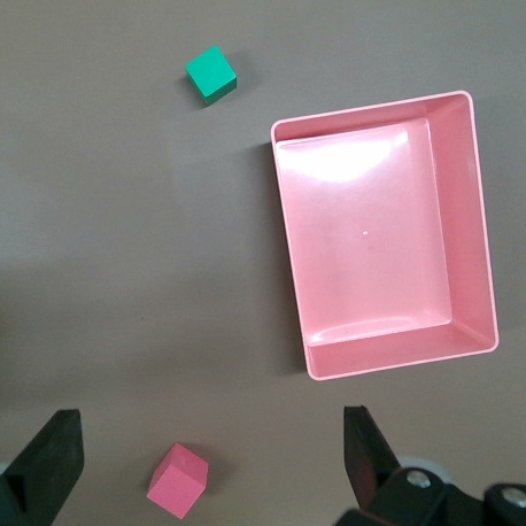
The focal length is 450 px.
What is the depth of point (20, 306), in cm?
64.0
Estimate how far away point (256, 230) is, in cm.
63.0
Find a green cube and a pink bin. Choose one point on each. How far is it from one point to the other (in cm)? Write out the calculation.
Green cube: pixel (210, 71), depth ≈ 56.2 cm
Pink bin: pixel (379, 180), depth ≈ 62.2 cm
Difference in the image plane ≈ 26.6 cm
Depth difference = 62.2 - 56.2 = 6.0 cm
Total distance = √(difference in the image plane² + depth difference²) = √(26.6² + 6.0²) = 27.3 cm
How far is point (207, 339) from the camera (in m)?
0.648
